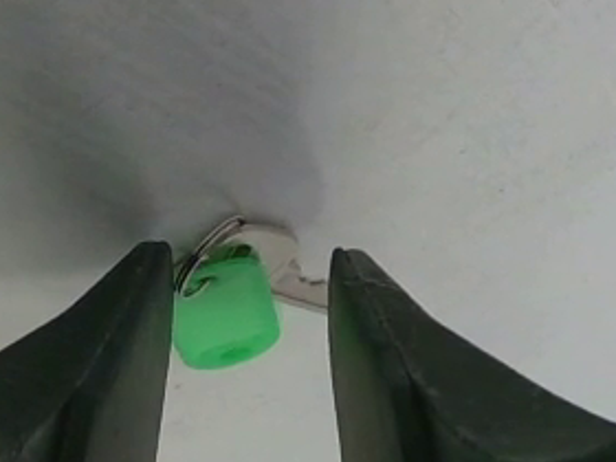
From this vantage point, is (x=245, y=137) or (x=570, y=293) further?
(x=570, y=293)

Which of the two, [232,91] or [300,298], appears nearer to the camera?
[232,91]

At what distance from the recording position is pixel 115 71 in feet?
0.371

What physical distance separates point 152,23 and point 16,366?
0.046 meters

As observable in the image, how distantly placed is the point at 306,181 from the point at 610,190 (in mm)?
90

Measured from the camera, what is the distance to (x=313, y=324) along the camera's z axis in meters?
0.205

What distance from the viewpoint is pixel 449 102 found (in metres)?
0.150

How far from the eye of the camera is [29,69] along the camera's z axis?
0.107 metres

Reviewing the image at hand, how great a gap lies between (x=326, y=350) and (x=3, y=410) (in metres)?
0.150

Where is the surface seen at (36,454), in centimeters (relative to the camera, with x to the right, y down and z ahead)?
(-1.8, 1.5, 6.0)

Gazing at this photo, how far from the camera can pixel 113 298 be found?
109 mm

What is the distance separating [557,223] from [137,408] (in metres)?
0.135

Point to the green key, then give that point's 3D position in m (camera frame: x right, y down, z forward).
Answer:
(223,326), at (-0.017, 0.019, 0.175)

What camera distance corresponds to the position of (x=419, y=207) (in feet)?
0.580

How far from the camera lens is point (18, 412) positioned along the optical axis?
0.073 meters

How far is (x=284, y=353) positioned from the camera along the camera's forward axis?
0.211 m

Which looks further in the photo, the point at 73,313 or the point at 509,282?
the point at 509,282

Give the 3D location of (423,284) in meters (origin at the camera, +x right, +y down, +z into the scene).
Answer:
(0.027, 0.012, 0.209)
